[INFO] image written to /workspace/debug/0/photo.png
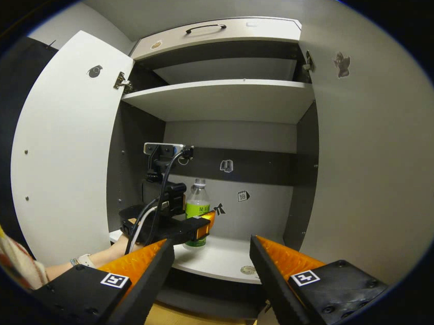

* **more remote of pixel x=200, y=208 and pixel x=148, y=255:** pixel x=200, y=208
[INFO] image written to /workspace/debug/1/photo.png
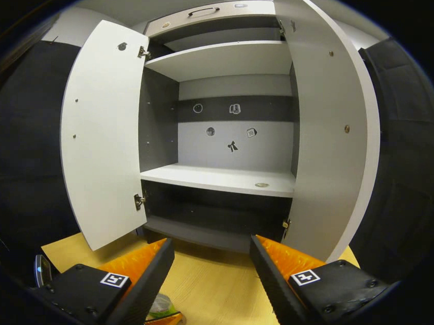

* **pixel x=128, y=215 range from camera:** 47.1 cm
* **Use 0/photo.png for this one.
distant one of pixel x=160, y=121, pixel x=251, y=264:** pixel x=160, y=121
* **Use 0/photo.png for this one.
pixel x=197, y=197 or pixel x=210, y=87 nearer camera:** pixel x=210, y=87
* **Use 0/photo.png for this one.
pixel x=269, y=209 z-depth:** 48.1 cm
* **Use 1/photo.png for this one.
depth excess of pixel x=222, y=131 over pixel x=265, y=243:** 52.0 cm
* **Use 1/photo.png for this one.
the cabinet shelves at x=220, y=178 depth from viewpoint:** 50.4 cm
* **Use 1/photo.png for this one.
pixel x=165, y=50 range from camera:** 51.8 cm
